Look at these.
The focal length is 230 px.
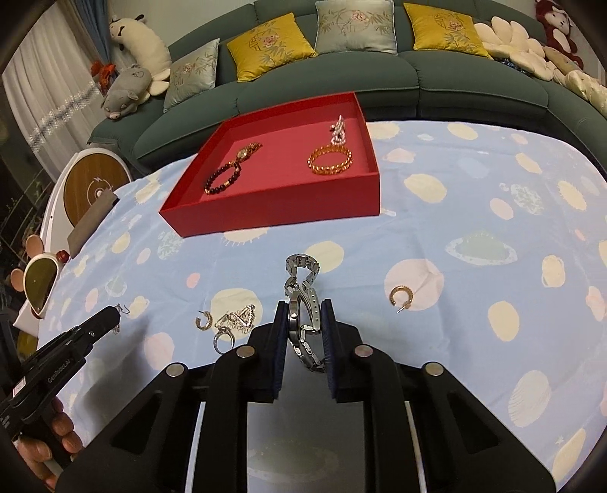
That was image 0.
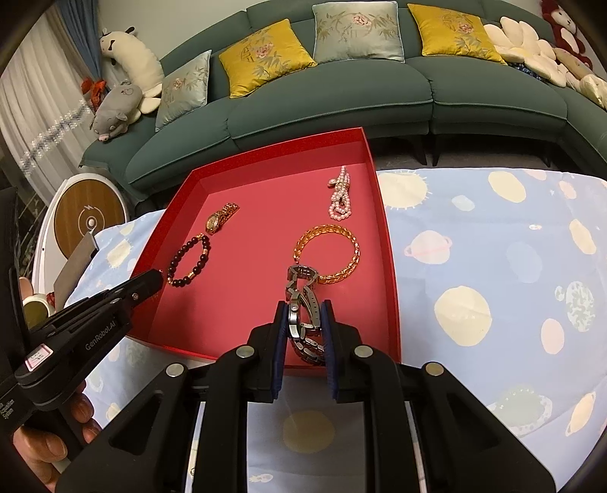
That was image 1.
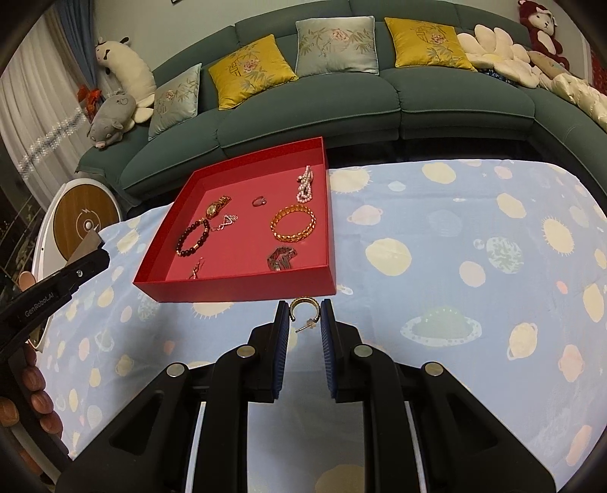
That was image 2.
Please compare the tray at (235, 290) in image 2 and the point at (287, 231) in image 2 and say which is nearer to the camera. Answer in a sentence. Of the tray at (235, 290) in image 2 and the point at (287, 231) in image 2, the camera is closer to the tray at (235, 290) in image 2.
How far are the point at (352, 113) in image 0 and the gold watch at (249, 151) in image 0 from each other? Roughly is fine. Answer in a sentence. The straight-line distance between the point at (352, 113) in image 0 and the gold watch at (249, 151) in image 0 is 0.18 metres.
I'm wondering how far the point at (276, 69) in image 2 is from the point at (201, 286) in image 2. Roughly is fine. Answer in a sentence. A string stretched from the point at (201, 286) in image 2 to the point at (276, 69) in image 2 would measure 1.14 metres.
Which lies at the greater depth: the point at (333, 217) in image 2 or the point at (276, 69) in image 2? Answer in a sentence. From the camera's viewpoint, the farther of the point at (333, 217) in image 2 and the point at (276, 69) in image 2 is the point at (276, 69) in image 2.
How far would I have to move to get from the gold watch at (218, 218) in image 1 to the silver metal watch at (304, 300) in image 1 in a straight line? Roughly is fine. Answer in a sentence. The Euclidean distance from the gold watch at (218, 218) in image 1 to the silver metal watch at (304, 300) in image 1 measures 0.18 metres.
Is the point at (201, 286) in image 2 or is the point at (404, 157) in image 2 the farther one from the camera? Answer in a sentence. Checking the point at (201, 286) in image 2 against the point at (404, 157) in image 2, the farther from the camera turns out to be the point at (404, 157) in image 2.
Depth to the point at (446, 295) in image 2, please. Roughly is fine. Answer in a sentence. Measured from the camera, the point at (446, 295) in image 2 is 0.18 metres away.
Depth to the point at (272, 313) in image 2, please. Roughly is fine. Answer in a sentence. From where the picture was taken, the point at (272, 313) in image 2 is about 0.22 metres away.
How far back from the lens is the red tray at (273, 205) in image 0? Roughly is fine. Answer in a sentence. The distance between the camera and the red tray at (273, 205) in image 0 comes out to 0.21 metres.
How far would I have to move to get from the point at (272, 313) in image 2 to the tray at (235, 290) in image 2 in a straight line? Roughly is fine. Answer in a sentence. As the crow flies, the point at (272, 313) in image 2 to the tray at (235, 290) in image 2 is 0.04 metres.
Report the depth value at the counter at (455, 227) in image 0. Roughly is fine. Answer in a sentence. From where the picture was taken, the counter at (455, 227) in image 0 is about 0.18 metres away.
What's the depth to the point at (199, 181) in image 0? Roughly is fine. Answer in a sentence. In camera coordinates, the point at (199, 181) in image 0 has a depth of 0.31 metres.
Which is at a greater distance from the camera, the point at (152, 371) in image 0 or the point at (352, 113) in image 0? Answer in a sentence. Of the point at (152, 371) in image 0 and the point at (352, 113) in image 0, the more distant from the viewpoint is the point at (352, 113) in image 0.
